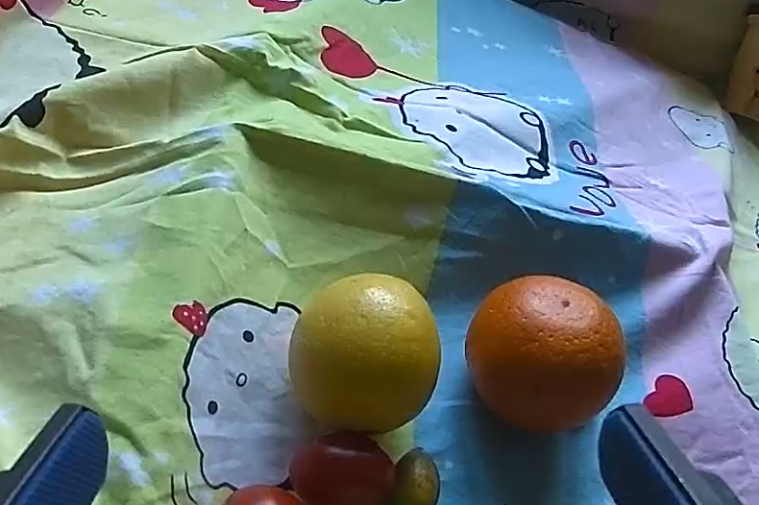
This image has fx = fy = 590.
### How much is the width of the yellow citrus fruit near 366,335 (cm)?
The real width of the yellow citrus fruit near 366,335 is roughly 4.8 cm.

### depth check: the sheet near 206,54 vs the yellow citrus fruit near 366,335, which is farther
Seen from the camera, of the sheet and the yellow citrus fruit near 366,335 the further one is the sheet.

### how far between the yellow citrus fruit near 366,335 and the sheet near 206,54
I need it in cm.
Taking depth into account, the yellow citrus fruit near 366,335 and the sheet near 206,54 are 17.9 cm apart.

